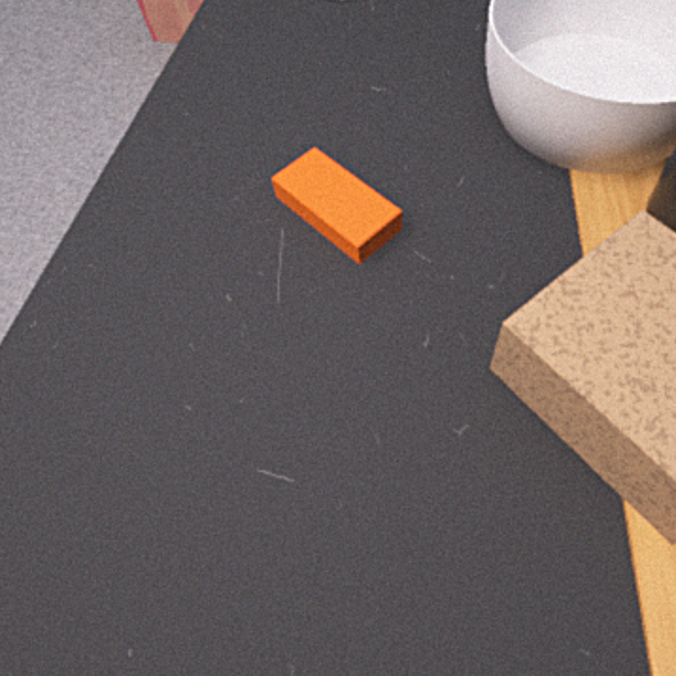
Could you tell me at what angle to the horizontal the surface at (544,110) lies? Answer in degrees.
87 degrees
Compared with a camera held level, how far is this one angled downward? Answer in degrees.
62 degrees
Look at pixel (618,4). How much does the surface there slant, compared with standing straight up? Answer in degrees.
10 degrees
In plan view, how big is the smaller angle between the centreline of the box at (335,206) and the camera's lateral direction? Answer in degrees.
47 degrees
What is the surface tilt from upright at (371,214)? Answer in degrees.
90 degrees
